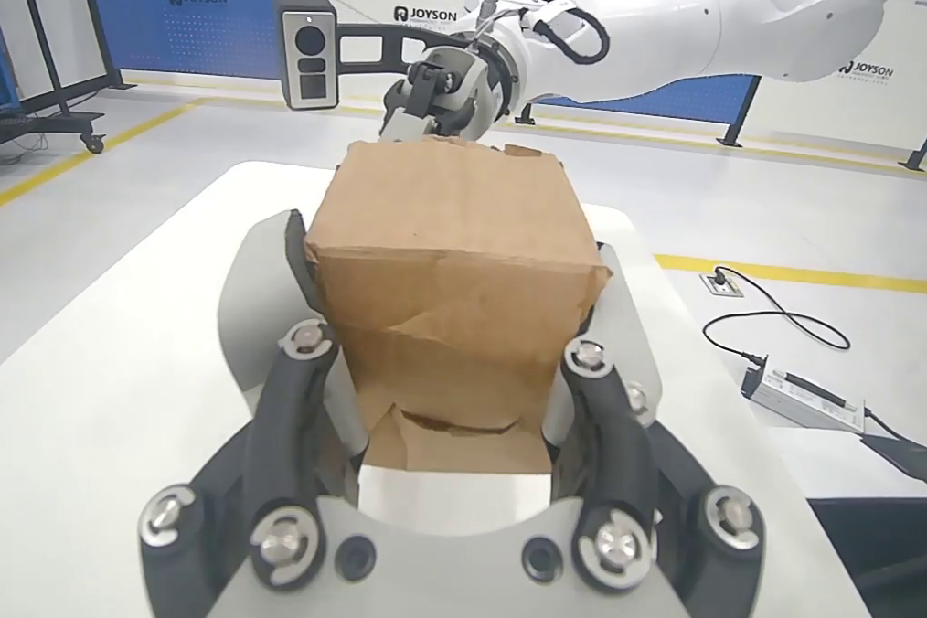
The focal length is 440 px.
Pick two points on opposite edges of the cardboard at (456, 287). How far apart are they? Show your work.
Physical size ≈ 9.7 cm
Opposite edges: (453, 470), (460, 141)
Size in pixels = sqrt((460 - 453)^2 + (470 - 141)^2) = 329 px
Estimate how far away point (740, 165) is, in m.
2.703
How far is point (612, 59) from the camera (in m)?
0.320
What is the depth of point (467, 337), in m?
0.103
